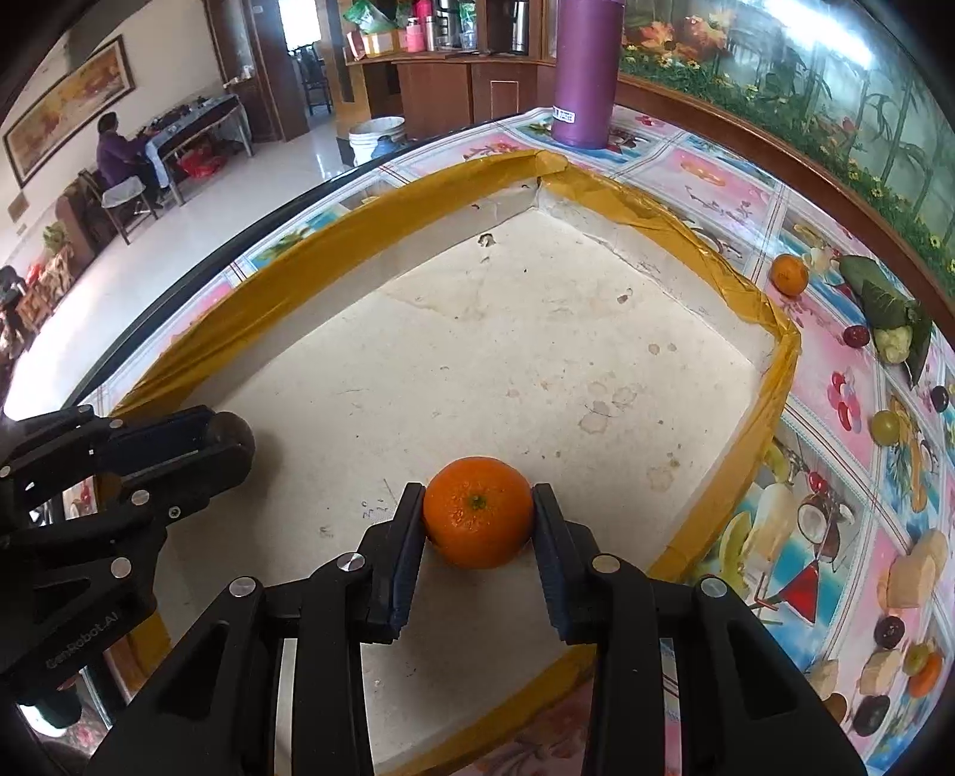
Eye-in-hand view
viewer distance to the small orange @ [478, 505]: 10.0 centimetres
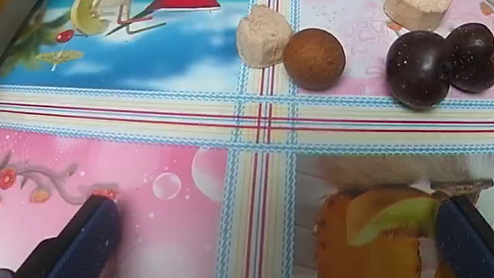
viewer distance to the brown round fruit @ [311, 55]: 13.2 centimetres
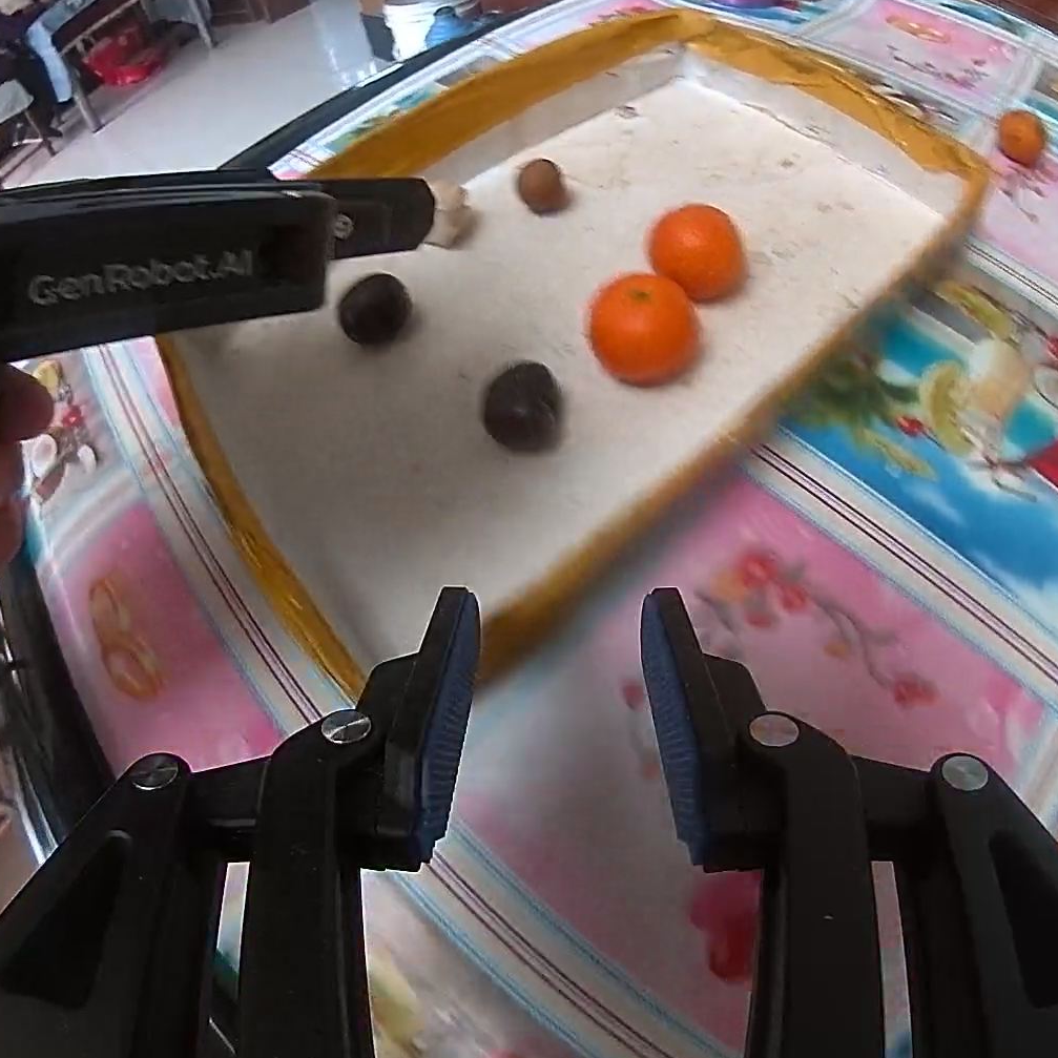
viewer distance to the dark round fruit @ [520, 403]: 18.6 centimetres
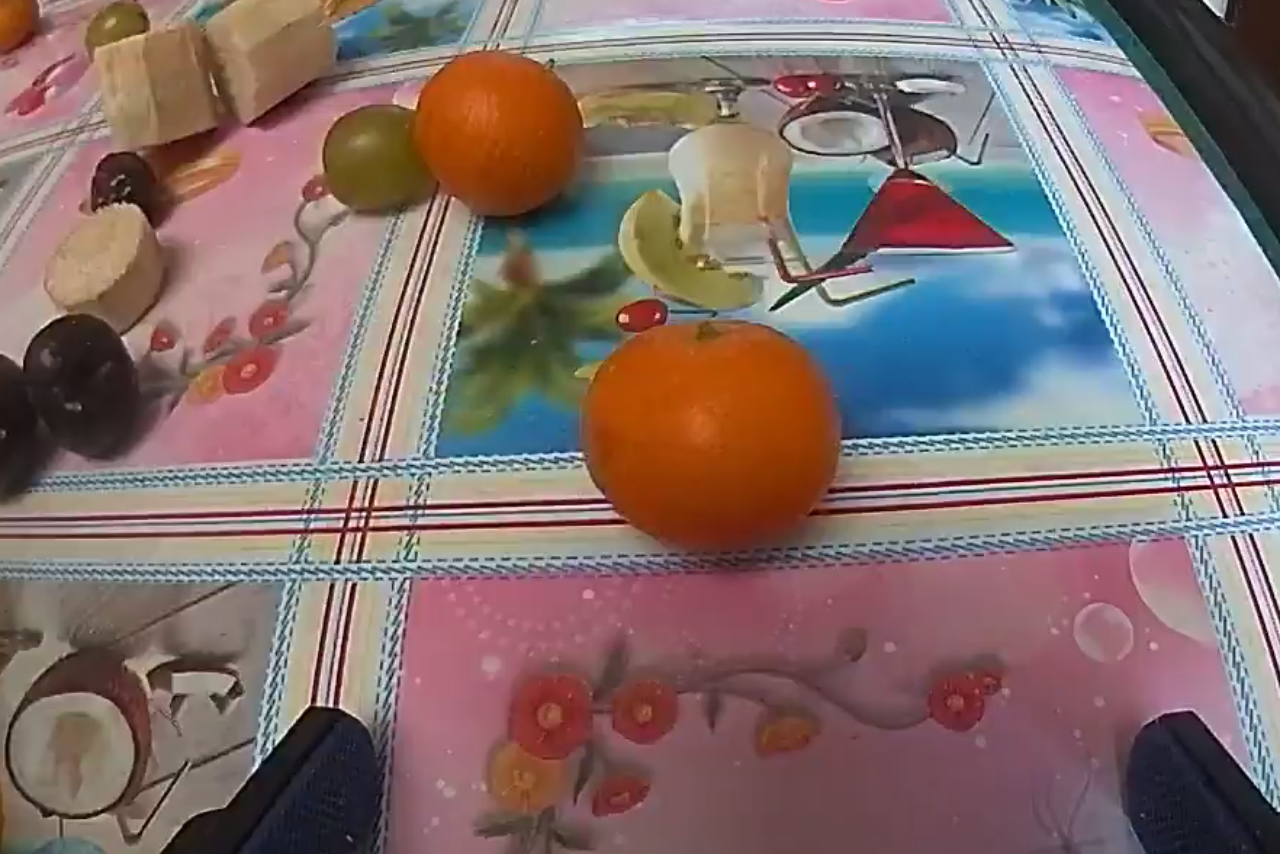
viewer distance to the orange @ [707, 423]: 10.9 centimetres
